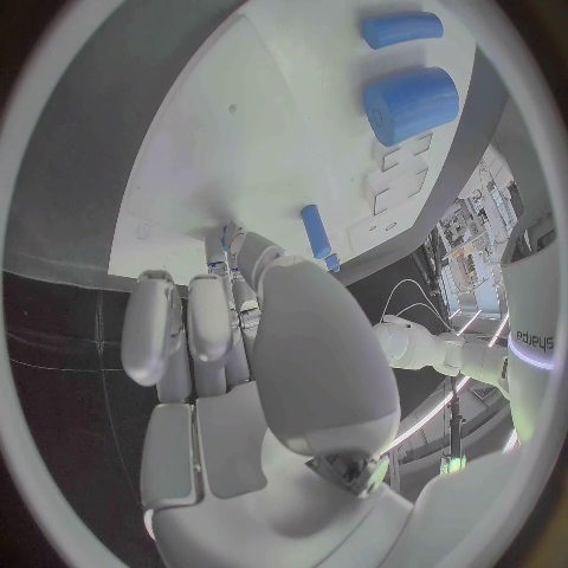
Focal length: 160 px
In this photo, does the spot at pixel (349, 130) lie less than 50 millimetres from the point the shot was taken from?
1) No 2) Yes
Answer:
1
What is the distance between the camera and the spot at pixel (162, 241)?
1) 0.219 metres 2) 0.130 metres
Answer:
2
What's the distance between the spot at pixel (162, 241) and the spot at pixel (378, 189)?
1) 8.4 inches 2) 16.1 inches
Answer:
1
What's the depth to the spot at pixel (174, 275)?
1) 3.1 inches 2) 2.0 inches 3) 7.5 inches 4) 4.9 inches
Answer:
3
